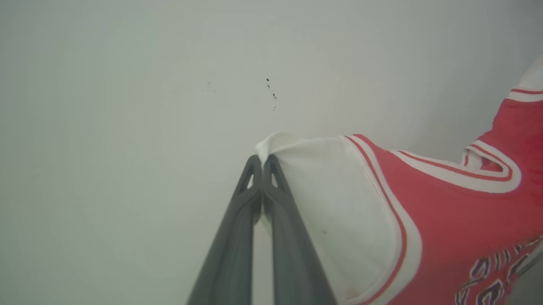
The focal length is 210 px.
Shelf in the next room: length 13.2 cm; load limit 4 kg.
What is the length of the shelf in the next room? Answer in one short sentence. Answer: The shelf in the next room is 13.2 cm long.
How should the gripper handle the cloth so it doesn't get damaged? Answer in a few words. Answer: Pinch gently, without yanking it.
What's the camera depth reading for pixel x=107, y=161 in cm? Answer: Its depth is about 30.3 cm.
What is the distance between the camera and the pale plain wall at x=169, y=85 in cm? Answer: About 31.6 cm from the camera.
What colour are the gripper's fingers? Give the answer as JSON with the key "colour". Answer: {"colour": "grey"}
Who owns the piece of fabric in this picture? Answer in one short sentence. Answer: The photo can't tell me who owns it.
